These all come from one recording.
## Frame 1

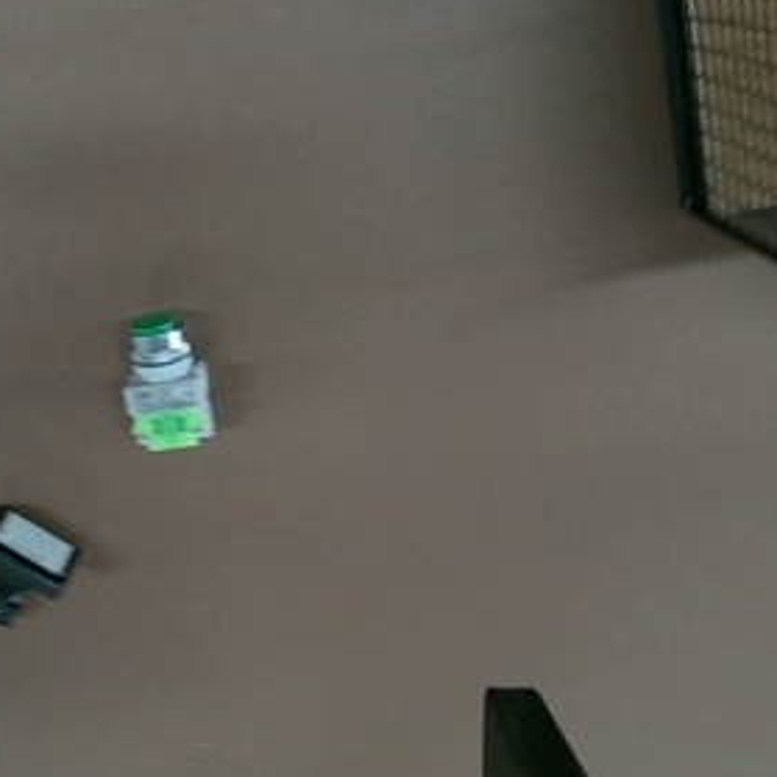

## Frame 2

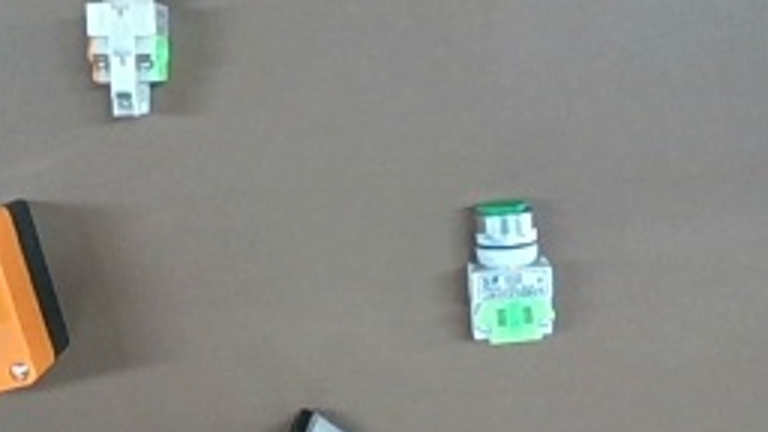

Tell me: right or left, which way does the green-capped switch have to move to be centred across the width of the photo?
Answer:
left
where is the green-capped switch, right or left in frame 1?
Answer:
left
